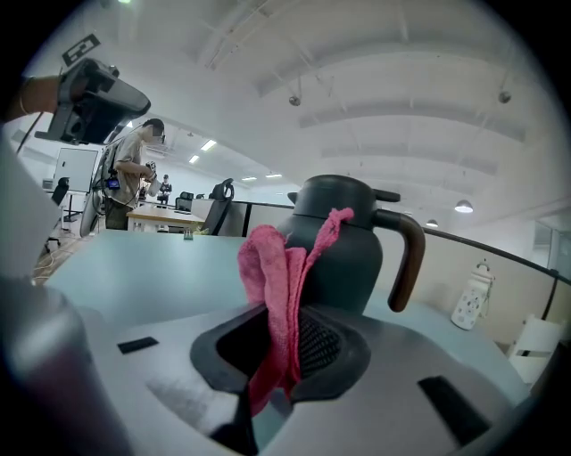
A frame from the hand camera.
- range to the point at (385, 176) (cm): 410.6
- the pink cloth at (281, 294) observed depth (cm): 8.4
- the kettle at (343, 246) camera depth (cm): 10.3
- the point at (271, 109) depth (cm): 251.3
